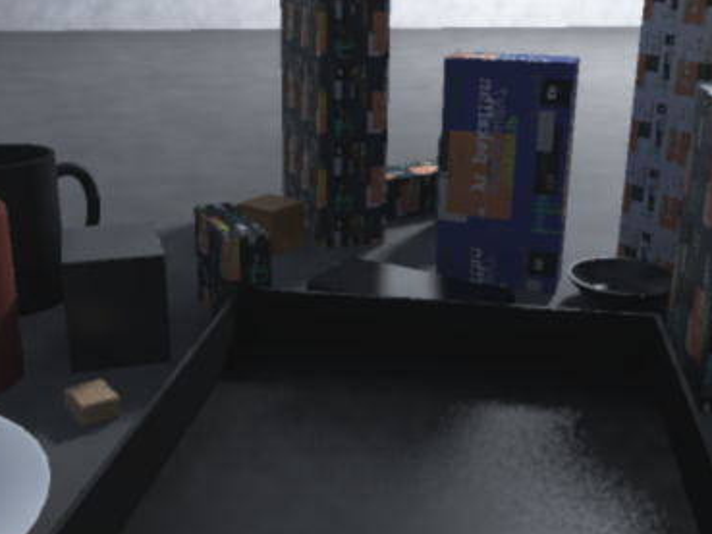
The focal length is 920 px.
- which farther the box at (336, 106) or pixel (207, 452): box at (336, 106)
- the bowl at (622, 280) z distance from camera (cm): 69.5
- depth reading for pixel (481, 401) (cm): 51.8
- depth of pixel (435, 157) (cm): 110.5
- pixel (228, 417) depth from viewpoint (cm): 49.8
- pixel (195, 89) depth (from camera) (cm): 157.6
- pixel (410, 278)/pixel (62, 353) farther from lens: pixel (410, 278)
